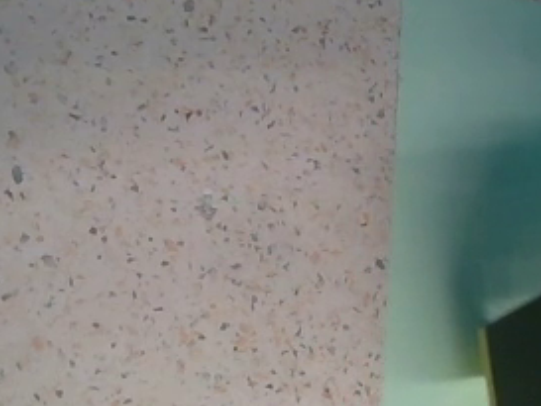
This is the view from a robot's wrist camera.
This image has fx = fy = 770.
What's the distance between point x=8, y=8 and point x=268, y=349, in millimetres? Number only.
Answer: 143
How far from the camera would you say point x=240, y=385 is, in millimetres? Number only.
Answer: 263
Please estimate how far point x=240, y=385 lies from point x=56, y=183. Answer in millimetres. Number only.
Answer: 92
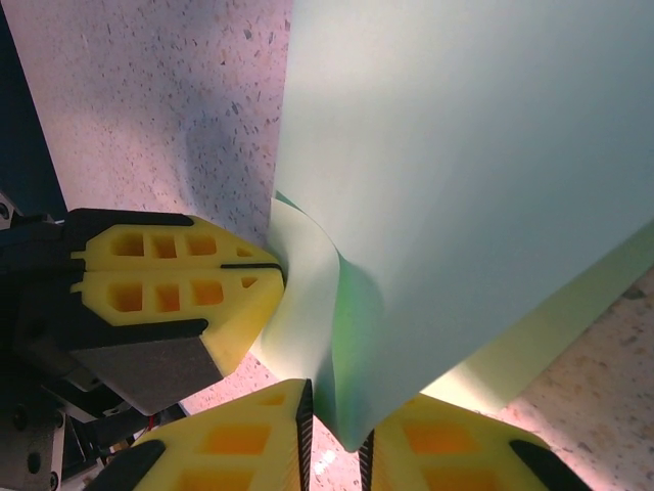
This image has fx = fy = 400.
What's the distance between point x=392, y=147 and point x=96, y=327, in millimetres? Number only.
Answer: 91
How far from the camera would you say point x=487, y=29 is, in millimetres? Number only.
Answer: 71
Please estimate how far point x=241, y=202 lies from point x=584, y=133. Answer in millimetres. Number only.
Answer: 124
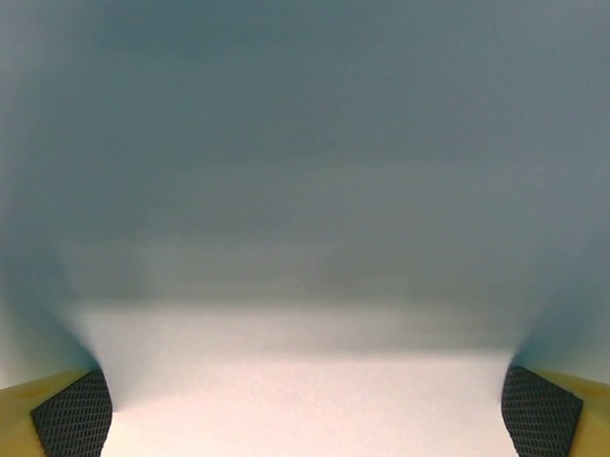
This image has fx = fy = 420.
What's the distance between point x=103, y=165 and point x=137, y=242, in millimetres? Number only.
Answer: 15
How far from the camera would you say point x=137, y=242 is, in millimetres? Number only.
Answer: 77
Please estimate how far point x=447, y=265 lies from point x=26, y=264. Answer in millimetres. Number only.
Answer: 81
